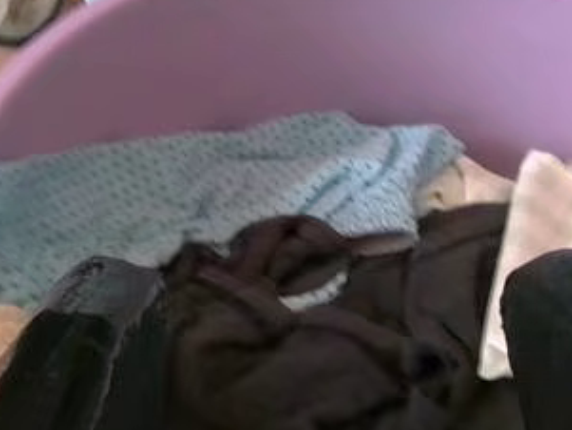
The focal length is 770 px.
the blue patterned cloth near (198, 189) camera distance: 14.8 inches
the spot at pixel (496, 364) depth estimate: 10.2 inches
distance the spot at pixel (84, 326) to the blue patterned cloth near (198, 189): 11.9 inches
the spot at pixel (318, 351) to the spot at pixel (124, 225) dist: 4.3 inches
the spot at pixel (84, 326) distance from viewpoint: 3.0 inches
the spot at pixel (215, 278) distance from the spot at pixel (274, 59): 5.4 inches
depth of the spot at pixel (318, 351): 10.7 inches
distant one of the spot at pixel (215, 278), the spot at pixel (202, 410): the spot at pixel (215, 278)
